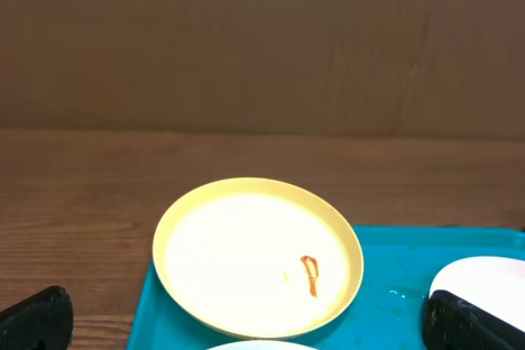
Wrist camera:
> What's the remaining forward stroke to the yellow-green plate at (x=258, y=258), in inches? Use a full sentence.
Along the tool axis, the yellow-green plate at (x=258, y=258) sits beyond the tool tip by 7.9 inches.
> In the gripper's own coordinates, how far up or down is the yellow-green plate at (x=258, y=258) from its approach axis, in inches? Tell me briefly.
It's 5.7 inches down in the gripper's frame.
